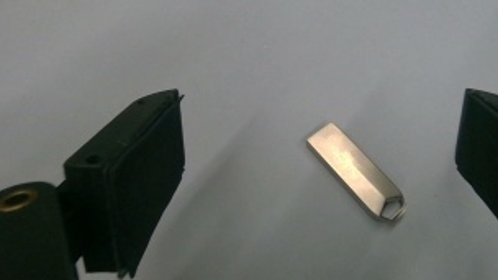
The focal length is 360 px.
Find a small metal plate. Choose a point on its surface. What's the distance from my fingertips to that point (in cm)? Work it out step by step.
Where the fingertips would meet: pixel (314, 111), depth ≈ 11.4 cm
Small metal plate: pixel (374, 189), depth ≈ 11.6 cm
Forward = object depth - fingertip depth = 11.6 - 11.4 = 0.2 cm
Right of the fingertips ≈ 2.0 cm
Down from the fingertips ≈ 2.6 cm
Distance = √(forward² + right² + down²) = √(0.2² + 2.0² + 2.6²) = 3.3 cm
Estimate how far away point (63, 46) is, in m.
0.148
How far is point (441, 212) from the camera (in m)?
0.116
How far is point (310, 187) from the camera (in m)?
0.119
